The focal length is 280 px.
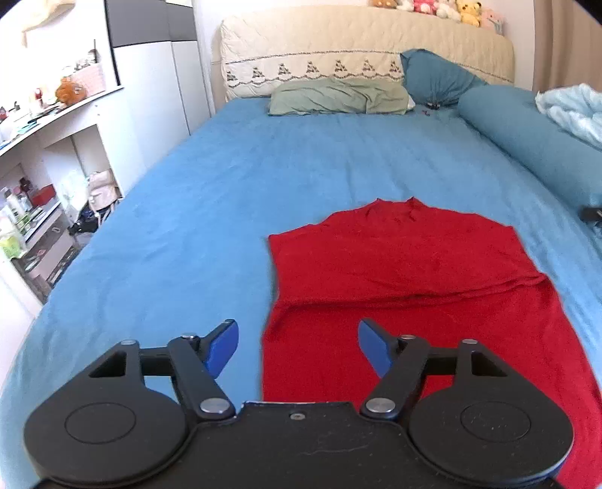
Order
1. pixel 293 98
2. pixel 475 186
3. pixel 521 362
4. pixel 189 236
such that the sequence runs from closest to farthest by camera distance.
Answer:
pixel 521 362 < pixel 189 236 < pixel 475 186 < pixel 293 98

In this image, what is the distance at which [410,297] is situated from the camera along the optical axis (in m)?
0.337

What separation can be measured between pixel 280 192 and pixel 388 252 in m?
0.271

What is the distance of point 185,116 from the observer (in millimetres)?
1222

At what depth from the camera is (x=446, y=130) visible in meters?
0.864

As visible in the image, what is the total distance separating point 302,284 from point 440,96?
1.349 meters

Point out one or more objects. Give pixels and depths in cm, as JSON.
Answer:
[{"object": "red garment", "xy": [406, 271], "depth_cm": 36.7}, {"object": "bed", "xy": [196, 195], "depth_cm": 57.5}]

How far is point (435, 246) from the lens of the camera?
1.312 ft

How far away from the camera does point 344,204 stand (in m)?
0.518

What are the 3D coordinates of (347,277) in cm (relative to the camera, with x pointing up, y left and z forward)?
(-2.4, -6.2, 36.5)

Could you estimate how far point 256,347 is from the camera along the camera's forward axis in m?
0.307

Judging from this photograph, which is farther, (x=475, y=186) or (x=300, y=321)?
(x=475, y=186)

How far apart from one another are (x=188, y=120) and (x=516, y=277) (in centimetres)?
151.1

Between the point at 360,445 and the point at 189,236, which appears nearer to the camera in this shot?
the point at 360,445

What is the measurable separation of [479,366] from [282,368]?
23.7cm

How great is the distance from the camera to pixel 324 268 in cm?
38.2

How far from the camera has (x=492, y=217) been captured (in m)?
0.465

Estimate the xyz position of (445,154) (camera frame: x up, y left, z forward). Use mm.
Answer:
(303, -422, 691)
